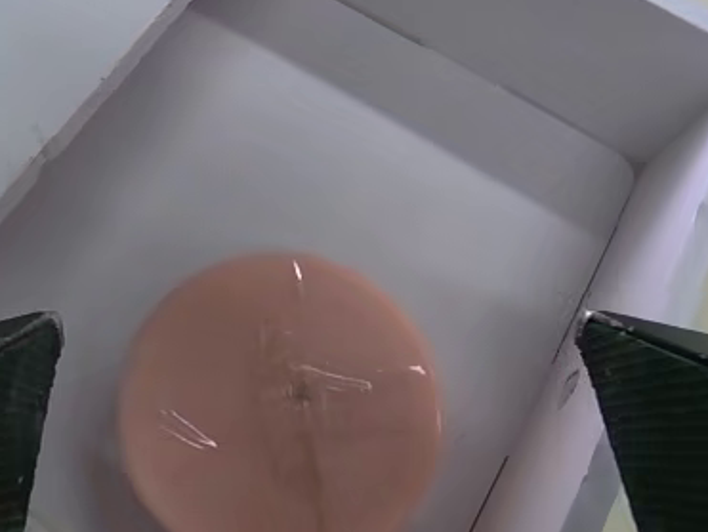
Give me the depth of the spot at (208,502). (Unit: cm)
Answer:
Roughly 11.1 centimeters.
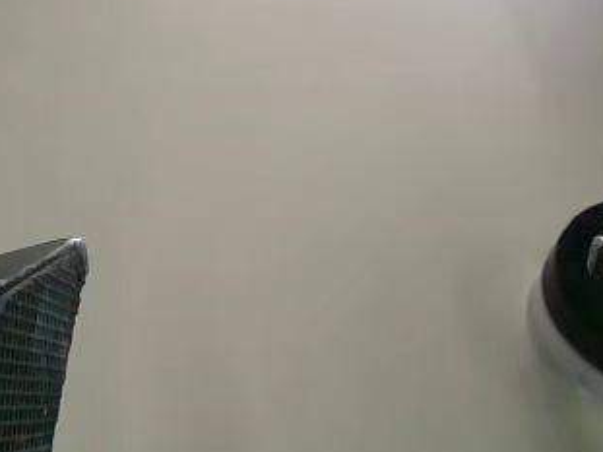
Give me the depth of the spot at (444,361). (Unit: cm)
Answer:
Roughly 20.1 centimeters.
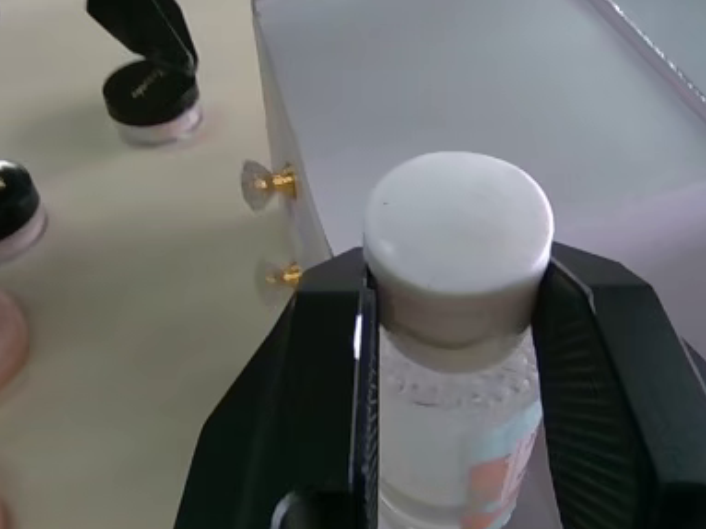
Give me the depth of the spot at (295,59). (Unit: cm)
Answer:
Roughly 25.6 centimeters.
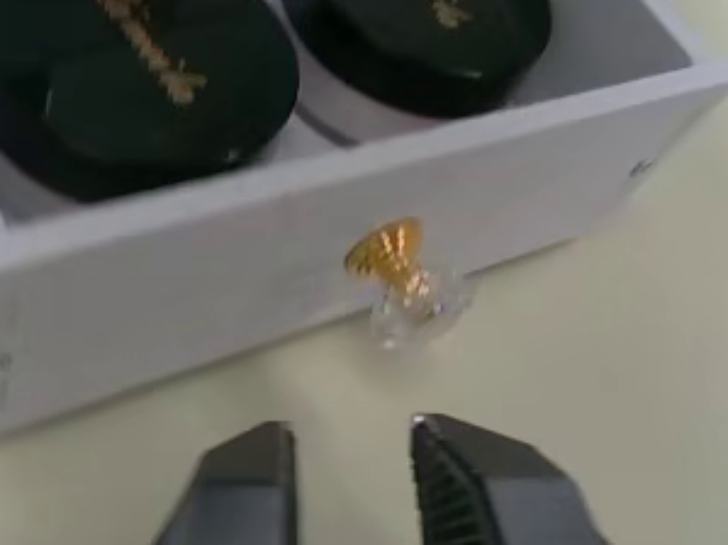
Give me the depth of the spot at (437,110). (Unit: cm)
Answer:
Roughly 18.2 centimeters.
